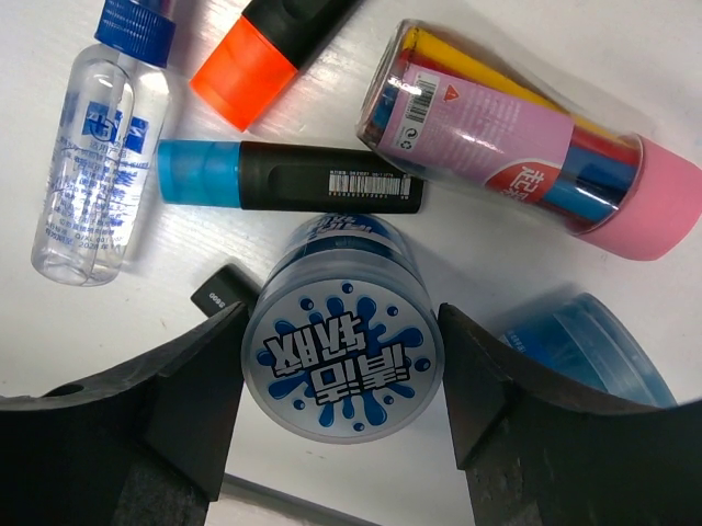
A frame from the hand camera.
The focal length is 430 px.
1. What's the distance to the blue-ended highlighter @ (296, 187) from the camera position?
approx. 0.169 m
